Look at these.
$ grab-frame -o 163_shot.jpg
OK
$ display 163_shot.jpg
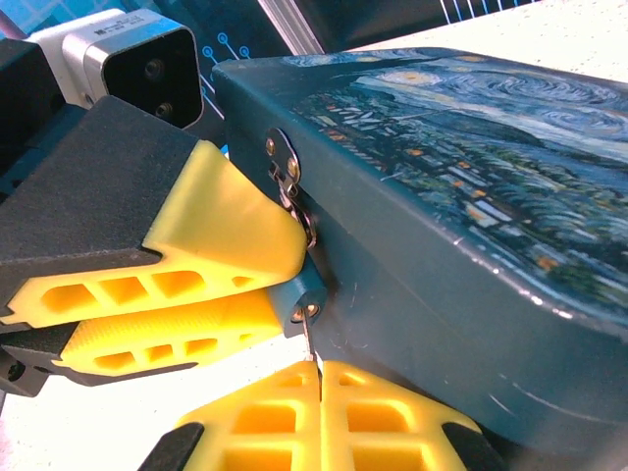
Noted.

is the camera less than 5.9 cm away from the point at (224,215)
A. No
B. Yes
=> A
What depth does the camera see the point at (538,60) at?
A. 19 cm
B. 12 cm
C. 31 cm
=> C
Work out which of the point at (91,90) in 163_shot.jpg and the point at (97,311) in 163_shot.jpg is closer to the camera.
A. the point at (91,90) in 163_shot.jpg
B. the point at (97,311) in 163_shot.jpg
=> B
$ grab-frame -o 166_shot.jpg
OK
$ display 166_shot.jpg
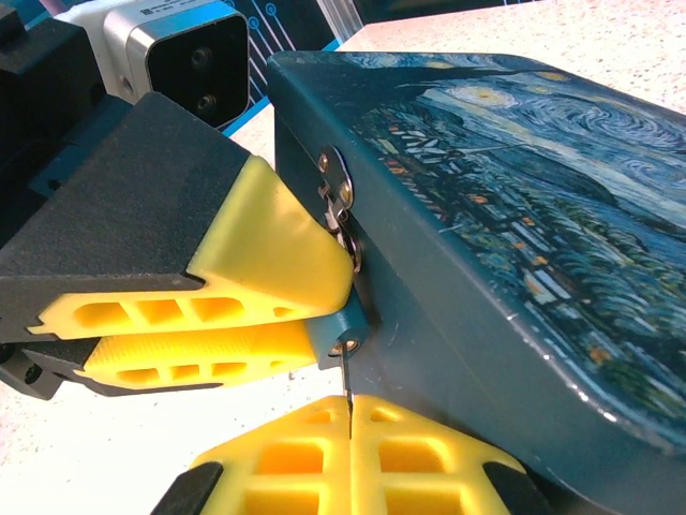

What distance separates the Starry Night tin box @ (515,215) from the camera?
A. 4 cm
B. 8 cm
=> B
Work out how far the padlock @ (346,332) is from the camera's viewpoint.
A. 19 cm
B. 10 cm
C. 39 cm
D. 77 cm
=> B
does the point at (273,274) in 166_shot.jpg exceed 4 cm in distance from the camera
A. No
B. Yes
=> B
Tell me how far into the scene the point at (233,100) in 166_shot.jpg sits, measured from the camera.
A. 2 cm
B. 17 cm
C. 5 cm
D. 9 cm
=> B
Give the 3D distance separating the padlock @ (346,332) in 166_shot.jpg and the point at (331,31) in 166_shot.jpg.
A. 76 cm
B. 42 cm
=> A
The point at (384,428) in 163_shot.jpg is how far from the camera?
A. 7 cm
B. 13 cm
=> A
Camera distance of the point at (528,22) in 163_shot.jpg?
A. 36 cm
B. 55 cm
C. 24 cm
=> A
